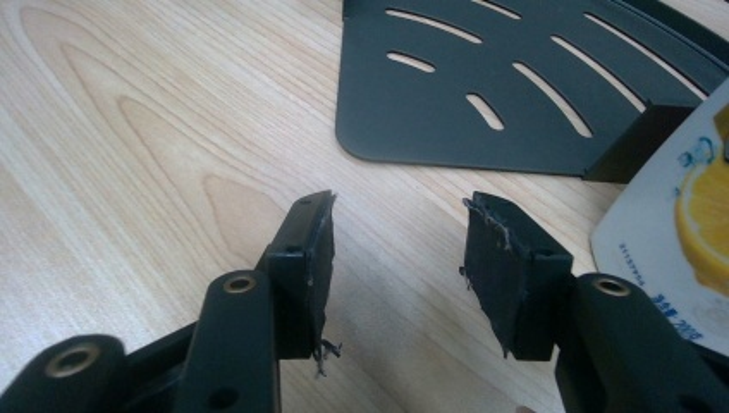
> Camera-to-pixel (172, 307) range?
[1] 166 millimeters
[2] 110 millimeters
[2]
> Camera-to-pixel (520, 128) range?
[1] 163 millimeters
[2] 289 millimeters
[1]
> Camera-to-pixel (64, 121) range?
[1] 208 millimeters
[2] 103 millimeters
[3] 146 millimeters
[3]
> Camera-to-pixel (477, 381) range?
[1] 181 millimeters
[2] 62 millimeters
[3] 37 millimeters
[4] 106 millimeters
[4]
> Camera-to-pixel (657, 186) range?
[1] 322 millimeters
[2] 187 millimeters
[3] 108 millimeters
[3]
> Camera-to-pixel (539, 154) range?
[1] 298 millimeters
[2] 574 millimeters
[3] 155 millimeters
[4] 81 millimeters
[3]
